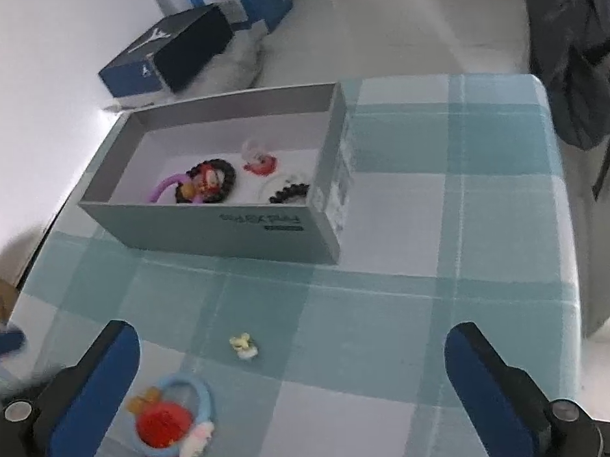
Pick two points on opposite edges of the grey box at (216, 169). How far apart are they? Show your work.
Physical span ≈ 11.7 cm
Endpoints: (211, 255), (222, 94)
Span in pixels = √((222 − 211)² + (255 − 94)²) = 161 px
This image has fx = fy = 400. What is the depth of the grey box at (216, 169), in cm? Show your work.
Distance from the camera = focal length × physical span ÷ span in pixels = 400 × 11.7 ÷ 161 = 29.1 cm
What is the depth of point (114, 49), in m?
1.104
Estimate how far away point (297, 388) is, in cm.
20.7
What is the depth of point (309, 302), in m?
0.236
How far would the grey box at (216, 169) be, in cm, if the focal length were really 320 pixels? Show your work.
Distance from the camera = focal length × physical span ÷ span in pixels = 320 × 11.7 ÷ 161 = 23.3 cm
